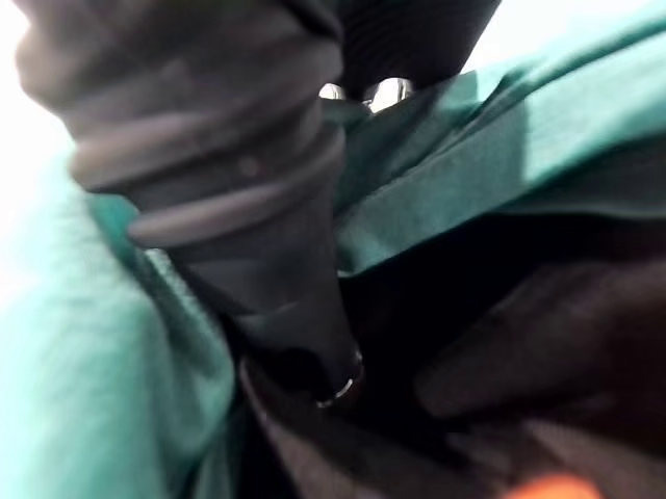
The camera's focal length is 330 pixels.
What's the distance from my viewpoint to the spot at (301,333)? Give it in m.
Approximately 0.074m.
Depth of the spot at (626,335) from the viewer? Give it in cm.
Approximately 9.1cm.
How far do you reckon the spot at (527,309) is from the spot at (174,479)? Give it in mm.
Approximately 98mm.
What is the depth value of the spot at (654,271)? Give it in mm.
Approximately 77mm.
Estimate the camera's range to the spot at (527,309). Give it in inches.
Approximately 3.7in.
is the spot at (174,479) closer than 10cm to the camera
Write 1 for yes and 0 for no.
1
